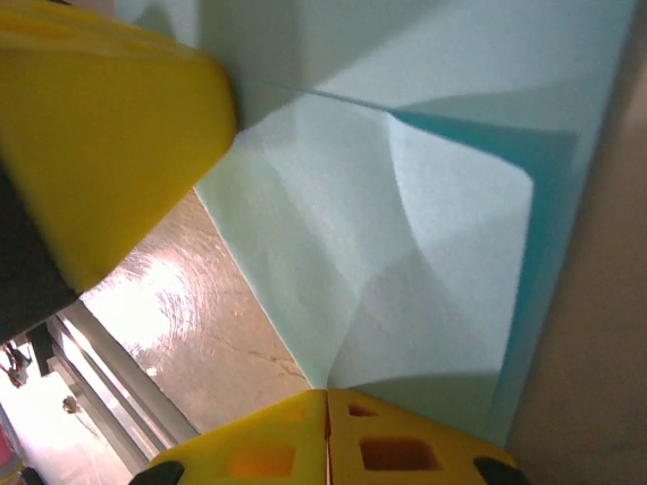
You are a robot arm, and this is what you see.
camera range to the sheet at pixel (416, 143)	6 cm
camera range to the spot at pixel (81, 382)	24 cm
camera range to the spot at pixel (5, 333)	6 cm
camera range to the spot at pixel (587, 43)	4 cm
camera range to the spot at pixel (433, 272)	7 cm
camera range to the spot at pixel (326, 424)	8 cm
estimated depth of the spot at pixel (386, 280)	7 cm
